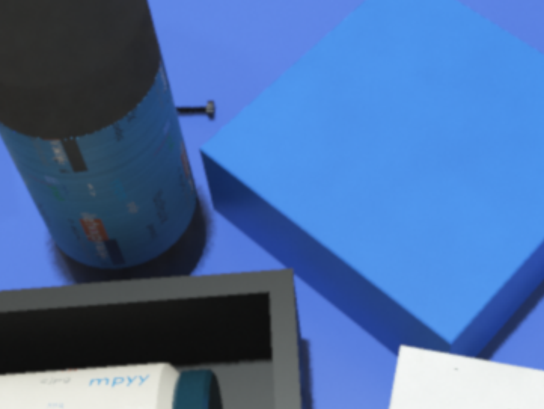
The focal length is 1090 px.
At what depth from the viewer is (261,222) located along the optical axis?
0.55 metres

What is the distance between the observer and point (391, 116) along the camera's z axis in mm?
536

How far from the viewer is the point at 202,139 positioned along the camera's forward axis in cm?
61.1

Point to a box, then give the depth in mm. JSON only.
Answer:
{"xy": [422, 168], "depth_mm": 520}

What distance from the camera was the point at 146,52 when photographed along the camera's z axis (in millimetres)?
429

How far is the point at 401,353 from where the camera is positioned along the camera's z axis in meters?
0.46

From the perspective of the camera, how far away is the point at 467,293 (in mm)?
484

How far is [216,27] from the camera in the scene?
651 millimetres
